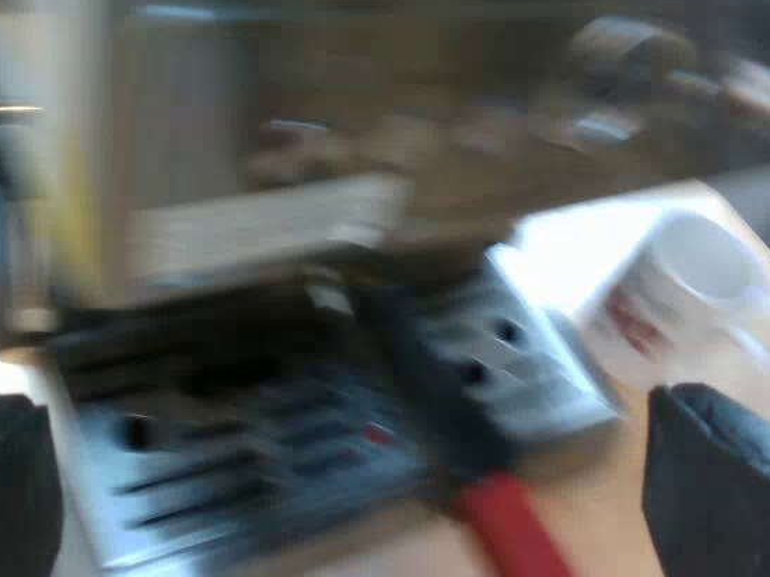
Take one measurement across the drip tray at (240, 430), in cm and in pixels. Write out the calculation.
Physical span ~ 12.7 cm
Edges: (198, 305), (269, 549)
Apparent span = sqrt((269 - 198)**2 + (549 - 305)**2) = 254 px
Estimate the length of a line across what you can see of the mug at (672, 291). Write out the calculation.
Physical span ~ 9.4 cm
Edges: (658, 223), (689, 367)
Apparent span = sqrt((689 - 658)**2 + (367 - 223)**2) = 147 px
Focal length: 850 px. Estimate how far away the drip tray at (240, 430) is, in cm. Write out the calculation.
Distance = focal length * physical span / apparent span = 850 * 12.7 / 254 = 42.5 cm
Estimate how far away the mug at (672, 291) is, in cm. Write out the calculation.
Distance = focal length * physical span / apparent span = 850 * 9.4 / 147 = 54.4 cm
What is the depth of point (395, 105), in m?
0.205
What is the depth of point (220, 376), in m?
0.411
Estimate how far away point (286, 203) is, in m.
0.213
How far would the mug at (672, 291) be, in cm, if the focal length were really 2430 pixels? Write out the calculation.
Distance = focal length * physical span / apparent span = 2430 * 9.4 / 147 = 155.4 cm
